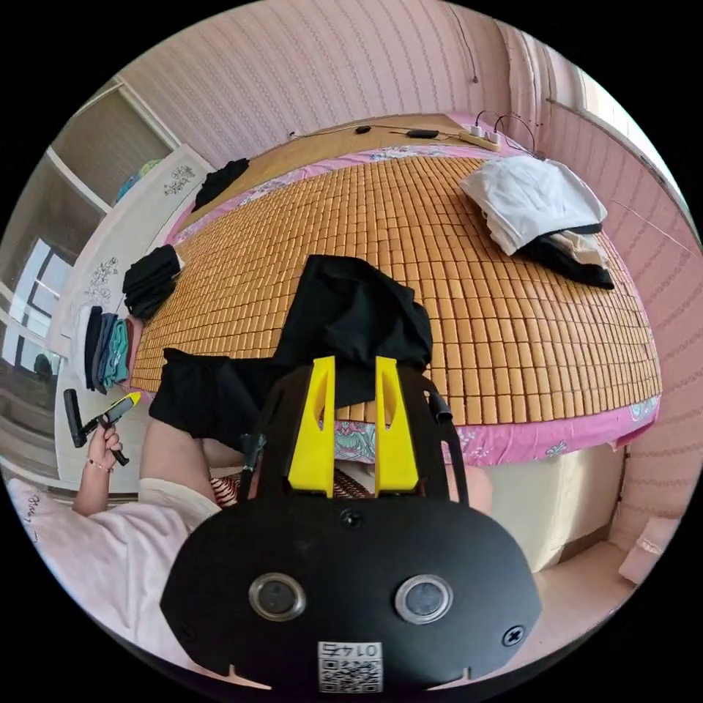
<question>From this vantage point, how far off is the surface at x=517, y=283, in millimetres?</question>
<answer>304mm</answer>
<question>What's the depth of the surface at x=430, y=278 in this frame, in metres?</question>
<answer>0.357m</answer>
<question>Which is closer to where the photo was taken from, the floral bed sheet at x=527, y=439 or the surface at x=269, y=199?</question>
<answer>the floral bed sheet at x=527, y=439</answer>
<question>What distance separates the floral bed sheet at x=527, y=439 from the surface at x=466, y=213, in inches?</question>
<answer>20.0in</answer>
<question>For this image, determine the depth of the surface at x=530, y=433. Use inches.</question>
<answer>9.4in</answer>
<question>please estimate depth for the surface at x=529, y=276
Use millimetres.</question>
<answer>301mm</answer>
